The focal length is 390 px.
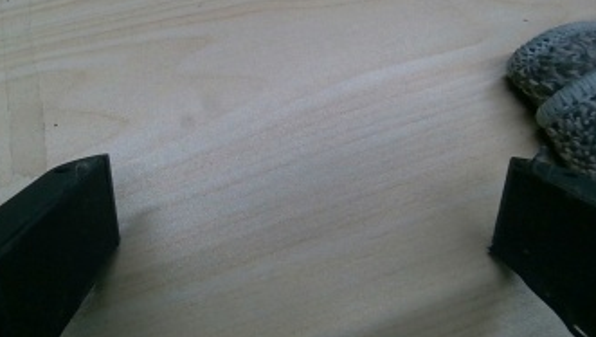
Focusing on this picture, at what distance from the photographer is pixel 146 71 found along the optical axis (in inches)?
4.58

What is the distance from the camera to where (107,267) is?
0.092 meters

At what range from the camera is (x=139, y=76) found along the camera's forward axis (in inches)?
4.54

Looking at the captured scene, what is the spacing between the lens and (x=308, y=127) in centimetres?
11.1

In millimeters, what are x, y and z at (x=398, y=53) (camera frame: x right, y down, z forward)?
(32, -36, 124)

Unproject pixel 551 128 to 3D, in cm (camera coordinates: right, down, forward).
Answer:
(6.6, -1.1, 10.6)

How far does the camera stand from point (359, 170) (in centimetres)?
10.6

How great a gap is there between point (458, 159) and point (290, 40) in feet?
0.202

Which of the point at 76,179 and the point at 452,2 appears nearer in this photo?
the point at 76,179

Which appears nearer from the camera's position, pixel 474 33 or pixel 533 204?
pixel 533 204

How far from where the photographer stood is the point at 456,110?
0.116 m

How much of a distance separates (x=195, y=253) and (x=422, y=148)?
0.219ft

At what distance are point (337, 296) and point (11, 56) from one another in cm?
12.2

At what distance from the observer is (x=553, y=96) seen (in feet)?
0.346

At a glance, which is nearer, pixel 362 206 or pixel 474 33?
pixel 362 206

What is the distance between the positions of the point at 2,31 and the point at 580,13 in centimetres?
19.2

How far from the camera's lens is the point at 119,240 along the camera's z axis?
9.4 centimetres

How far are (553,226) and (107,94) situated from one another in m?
0.115

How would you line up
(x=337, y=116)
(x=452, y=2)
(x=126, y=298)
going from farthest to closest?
(x=452, y=2) → (x=337, y=116) → (x=126, y=298)

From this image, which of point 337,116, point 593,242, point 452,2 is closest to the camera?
point 593,242

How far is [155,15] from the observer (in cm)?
12.6

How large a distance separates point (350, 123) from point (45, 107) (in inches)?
3.52

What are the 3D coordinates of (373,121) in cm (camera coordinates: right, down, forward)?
(2.1, -1.3, 11.3)
